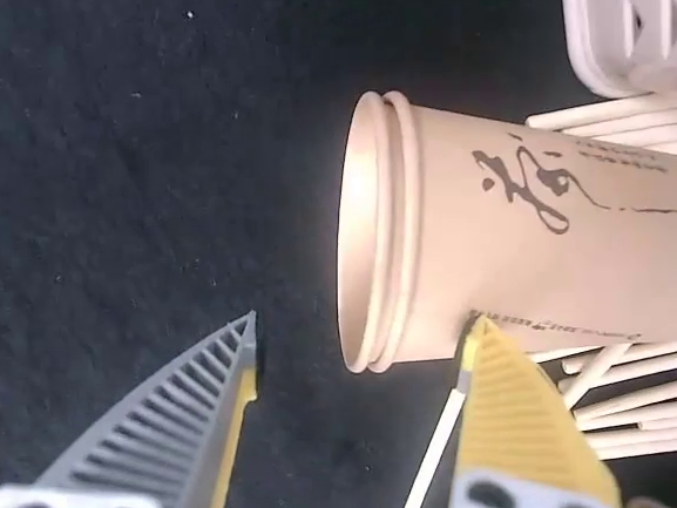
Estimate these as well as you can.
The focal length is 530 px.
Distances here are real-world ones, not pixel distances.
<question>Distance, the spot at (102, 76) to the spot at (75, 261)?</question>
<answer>6cm</answer>
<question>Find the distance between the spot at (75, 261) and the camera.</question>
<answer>18cm</answer>
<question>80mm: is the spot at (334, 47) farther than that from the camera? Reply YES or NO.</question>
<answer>YES</answer>
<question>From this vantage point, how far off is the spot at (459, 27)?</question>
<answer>16cm</answer>
